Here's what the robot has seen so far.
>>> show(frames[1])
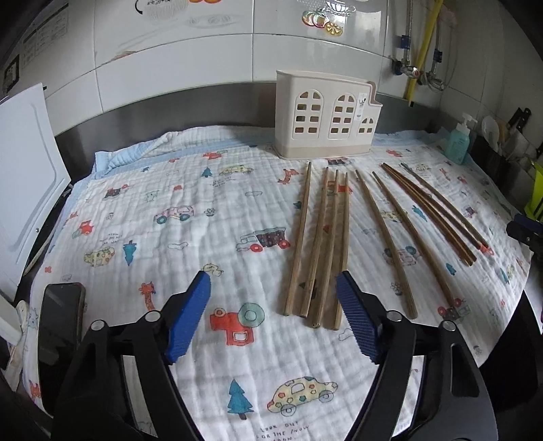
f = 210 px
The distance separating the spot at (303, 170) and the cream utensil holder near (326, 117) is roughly ninety-five millimetres.
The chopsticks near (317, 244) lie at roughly two hundred five millimetres from the camera.
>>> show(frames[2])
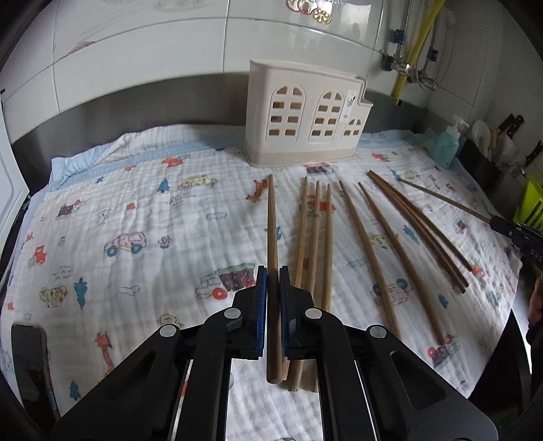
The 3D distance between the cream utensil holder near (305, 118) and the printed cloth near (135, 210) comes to two hundred thirty-eight millimetres.
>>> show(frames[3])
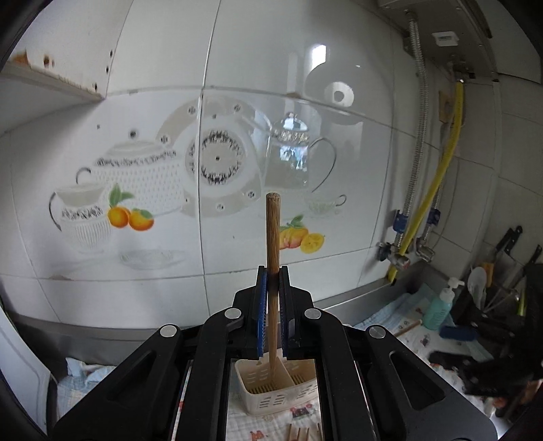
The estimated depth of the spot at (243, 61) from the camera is two hundred two millimetres.
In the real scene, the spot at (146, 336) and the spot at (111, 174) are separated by two hundred sixty-three millimetres, point to point.
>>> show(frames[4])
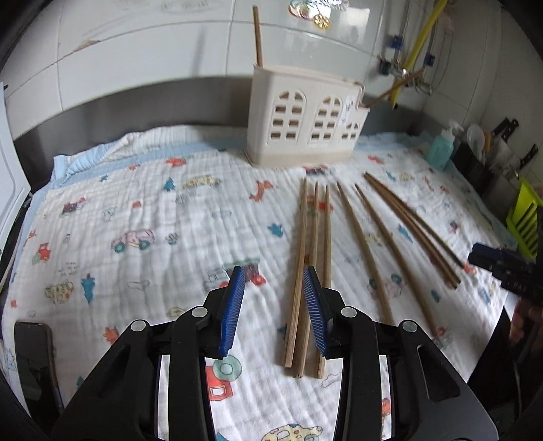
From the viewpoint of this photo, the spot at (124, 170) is two hundred fifty-four millimetres away.
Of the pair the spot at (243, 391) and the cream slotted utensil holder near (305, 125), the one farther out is the cream slotted utensil holder near (305, 125).
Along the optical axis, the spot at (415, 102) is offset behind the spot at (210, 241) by two hundred ninety-two millimetres.
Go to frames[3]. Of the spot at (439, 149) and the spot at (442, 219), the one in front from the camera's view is the spot at (439, 149).
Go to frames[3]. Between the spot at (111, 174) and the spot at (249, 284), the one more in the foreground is the spot at (111, 174).
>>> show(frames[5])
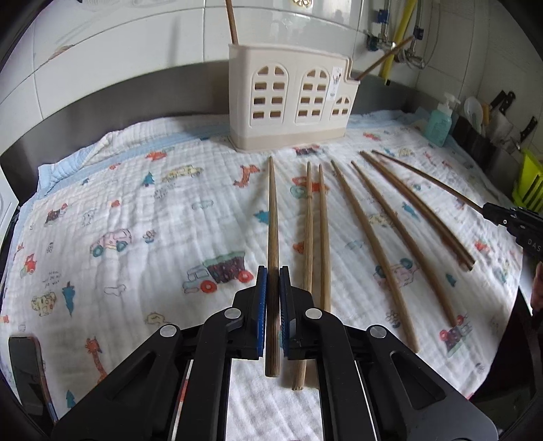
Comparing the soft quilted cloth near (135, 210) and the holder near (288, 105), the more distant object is the holder.
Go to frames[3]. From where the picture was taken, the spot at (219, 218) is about two hundred sixty-seven millimetres away.
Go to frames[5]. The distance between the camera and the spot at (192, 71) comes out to two hundred fifty-four millimetres.
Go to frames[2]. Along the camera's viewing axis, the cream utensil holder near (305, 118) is two hundred fifty millimetres out.
